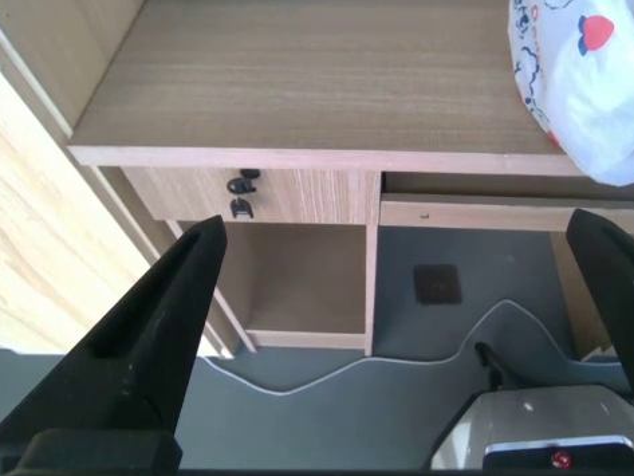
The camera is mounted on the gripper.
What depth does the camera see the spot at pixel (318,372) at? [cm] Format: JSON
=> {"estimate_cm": 102.0}
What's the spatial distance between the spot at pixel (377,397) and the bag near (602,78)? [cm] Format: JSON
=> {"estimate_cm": 80.9}
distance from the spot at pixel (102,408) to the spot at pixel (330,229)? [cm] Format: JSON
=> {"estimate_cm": 103.0}
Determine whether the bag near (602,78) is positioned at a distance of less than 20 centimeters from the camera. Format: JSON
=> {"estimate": false}
